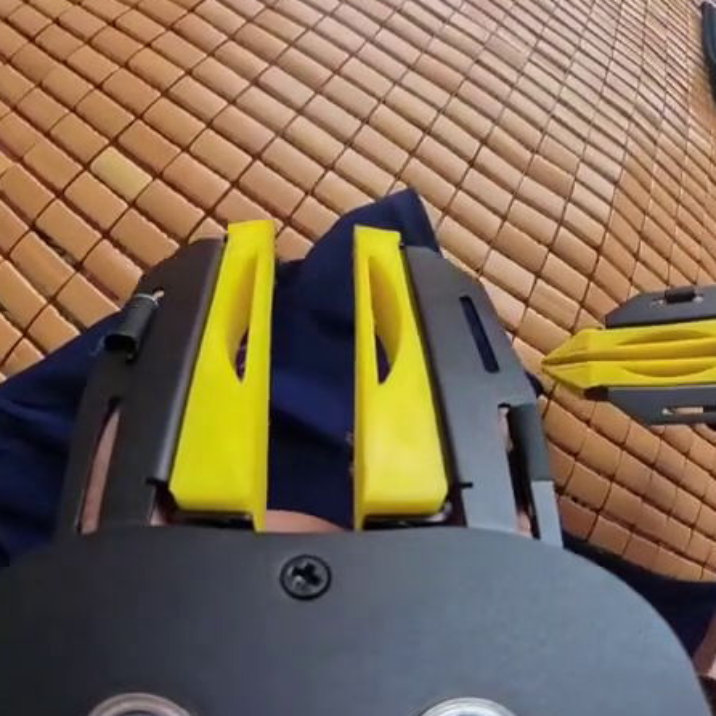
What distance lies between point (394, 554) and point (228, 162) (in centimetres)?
25.7

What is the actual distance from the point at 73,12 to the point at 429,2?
1.017 ft

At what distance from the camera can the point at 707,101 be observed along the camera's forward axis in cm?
41.8

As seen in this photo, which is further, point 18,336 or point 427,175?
point 427,175

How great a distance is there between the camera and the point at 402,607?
0.178ft

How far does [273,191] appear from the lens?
0.26 m

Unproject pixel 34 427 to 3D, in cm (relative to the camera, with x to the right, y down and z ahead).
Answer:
(-17.0, 4.8, 20.8)

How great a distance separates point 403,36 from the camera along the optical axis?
0.30m

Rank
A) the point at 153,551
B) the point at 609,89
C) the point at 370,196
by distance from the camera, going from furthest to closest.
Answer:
the point at 609,89
the point at 370,196
the point at 153,551

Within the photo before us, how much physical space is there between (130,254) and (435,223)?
19.4 centimetres

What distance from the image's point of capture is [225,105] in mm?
255

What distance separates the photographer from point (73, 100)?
0.23 metres

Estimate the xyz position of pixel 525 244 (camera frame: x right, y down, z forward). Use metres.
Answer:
(0.121, -0.076, 0.303)

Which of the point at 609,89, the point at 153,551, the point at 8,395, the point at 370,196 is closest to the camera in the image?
the point at 153,551

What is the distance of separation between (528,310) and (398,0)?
0.28 meters

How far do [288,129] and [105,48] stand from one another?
15.2 cm

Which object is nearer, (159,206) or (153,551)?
(153,551)

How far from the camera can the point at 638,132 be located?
35.9 cm

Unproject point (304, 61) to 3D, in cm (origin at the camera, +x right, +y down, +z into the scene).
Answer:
(-3.8, -21.1, 27.4)

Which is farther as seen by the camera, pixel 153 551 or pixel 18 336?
pixel 18 336

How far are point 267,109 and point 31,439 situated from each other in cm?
25.1

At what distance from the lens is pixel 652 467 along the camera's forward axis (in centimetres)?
31.6

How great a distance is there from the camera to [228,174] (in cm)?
25.2
